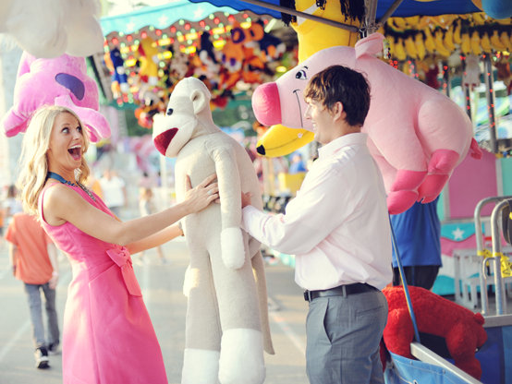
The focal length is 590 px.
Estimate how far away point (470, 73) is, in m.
5.992
